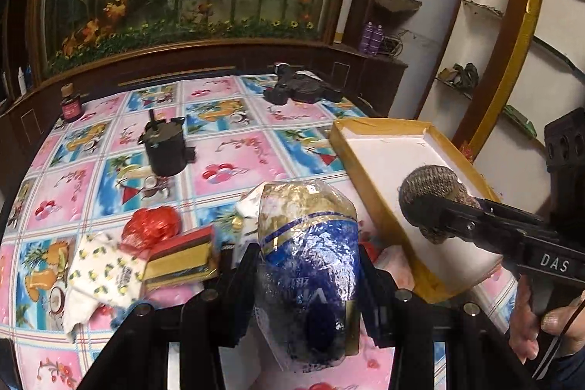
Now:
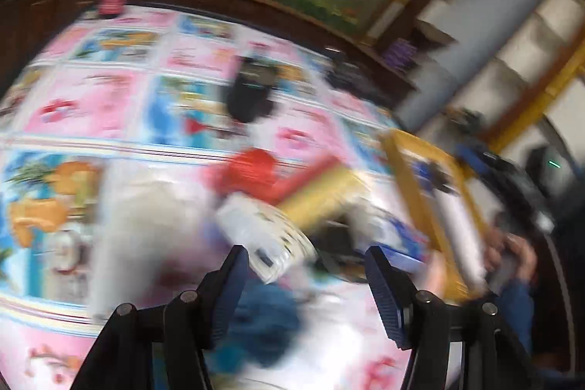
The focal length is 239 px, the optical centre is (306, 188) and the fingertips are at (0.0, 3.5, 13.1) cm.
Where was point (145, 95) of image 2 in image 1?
[96, 180]
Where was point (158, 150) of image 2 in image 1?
[104, 221]
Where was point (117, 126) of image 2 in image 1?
[78, 211]
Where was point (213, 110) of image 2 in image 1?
[144, 174]
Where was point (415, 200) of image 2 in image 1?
[368, 190]
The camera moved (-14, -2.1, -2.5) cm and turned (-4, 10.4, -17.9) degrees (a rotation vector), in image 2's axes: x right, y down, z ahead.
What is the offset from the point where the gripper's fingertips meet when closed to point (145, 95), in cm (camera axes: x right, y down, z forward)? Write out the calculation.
Match in image 1: (96, 180)
Lens distortion: too large to triangulate
Depth by eye ≈ 20.7 cm
Right of the camera ≈ -18.1 cm
Down from the camera ≈ -10.4 cm
From the fingertips = (right, down, depth) − fingertips = (-18.1, -10.4, 20.7) − (0.0, 3.5, 13.1) = (-18.1, -13.9, 7.6) cm
Between the fingers? no
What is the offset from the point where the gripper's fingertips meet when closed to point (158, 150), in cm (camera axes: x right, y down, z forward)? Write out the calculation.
Match in image 1: (104, 221)
Lens distortion: too large to triangulate
Depth by eye ≈ 18.4 cm
Right of the camera ≈ -13.4 cm
Down from the camera ≈ -3.4 cm
From the fingertips = (right, down, depth) − fingertips = (-13.4, -3.4, 18.4) − (0.0, 3.5, 13.1) = (-13.4, -6.9, 5.3) cm
Between the fingers? no
